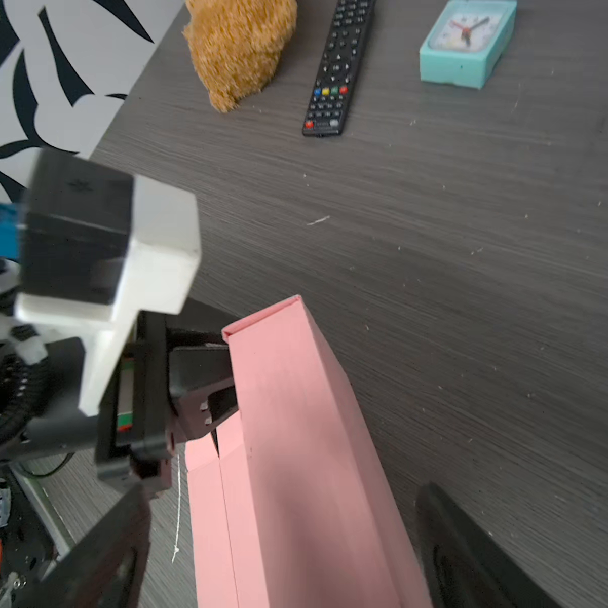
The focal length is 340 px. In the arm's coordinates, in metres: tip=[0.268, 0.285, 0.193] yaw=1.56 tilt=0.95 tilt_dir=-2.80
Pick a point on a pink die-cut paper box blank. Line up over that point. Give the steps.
Pink die-cut paper box blank: pixel (312, 545)
Spot straight below the gripper: (312, 494)
Gap right in the image: about 0.000 m
Gap up in the image: about -0.013 m
Image right, in the arm's axes = (cos(yaw), sin(yaw)) = (cos(1.56), sin(1.56)) = (0.011, 1.000)
Image up, in the arm's axes = (-sin(yaw), cos(yaw)) = (-1.000, 0.011)
Move = gap right * image right + gap up * image up = 0.000 * (0.011, 1.000) + (-0.013) * (-1.000, 0.011) = (0.013, 0.000) m
New position = tip + move = (0.268, 0.285) + (0.013, 0.000) = (0.281, 0.285) m
Distance to move = sqrt(0.013^2 + 0.000^2) = 0.013 m
Lined up already (within 0.02 m)? 0.013 < 0.02, so yes
